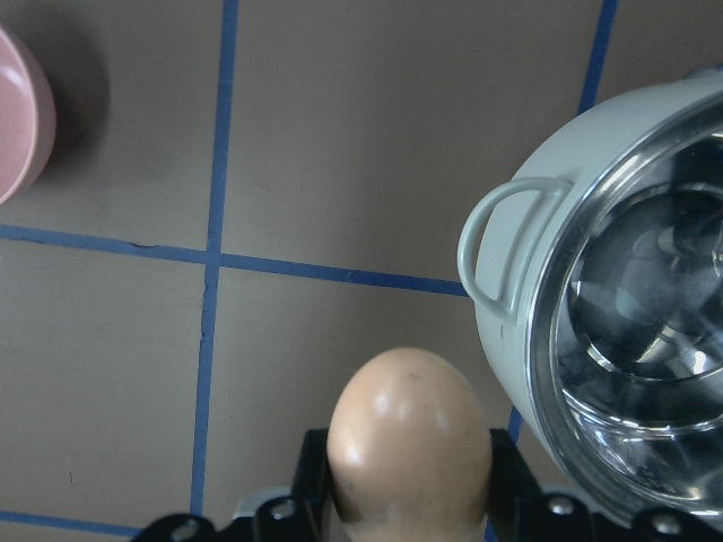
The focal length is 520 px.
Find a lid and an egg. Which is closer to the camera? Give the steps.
Lid: pixel (626, 322), depth ≈ 34.3 cm
Egg: pixel (408, 445), depth ≈ 13.2 cm
Comparison: 13.2 < 34.3
Closer: egg
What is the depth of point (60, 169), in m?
0.364
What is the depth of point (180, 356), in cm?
39.5
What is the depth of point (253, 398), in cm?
40.1
